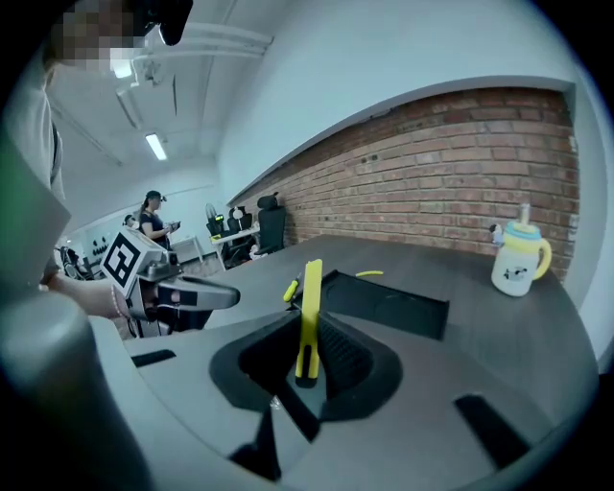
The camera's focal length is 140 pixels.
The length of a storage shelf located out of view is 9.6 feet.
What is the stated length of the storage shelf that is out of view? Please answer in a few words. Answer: 9.6 feet
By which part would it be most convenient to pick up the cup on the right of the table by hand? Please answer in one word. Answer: Handle
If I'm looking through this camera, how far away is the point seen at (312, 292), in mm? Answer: 116
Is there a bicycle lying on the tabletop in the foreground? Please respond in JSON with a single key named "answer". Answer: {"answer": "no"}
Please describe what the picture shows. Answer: A wide-angle view from a gripper shows a yellow object between its dark jaws above a dark table with a black tray and a cup, beside a brick wall, with people and office furniture in the background.
